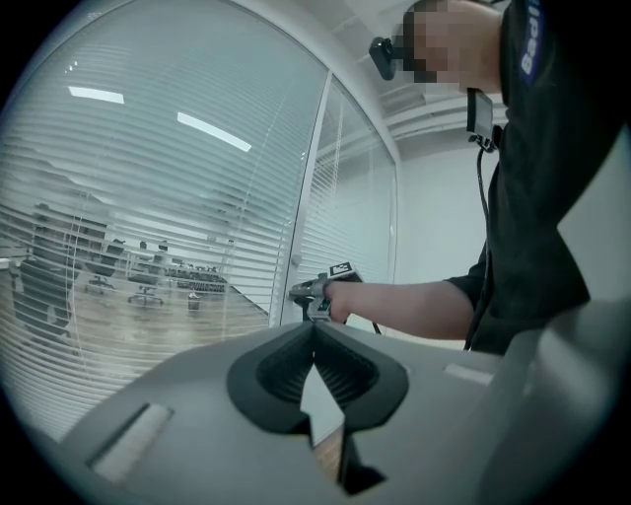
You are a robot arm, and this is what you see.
**Tell me which of the surface at (382, 175) and the surface at (396, 153) is more distant from the lens. Answer in a sentence.**
The surface at (396, 153) is more distant.

**What's the range from the camera to the surface at (288, 255)? Tell me briefly.**
39.9 centimetres, roughly.

**Please estimate how far the surface at (382, 175) lies from the surface at (357, 210). Tell me briefly.**
Close to 43.5 centimetres.

**Give me the range from the camera to the surface at (357, 210). Tell me briefly.**
Around 63.7 centimetres.

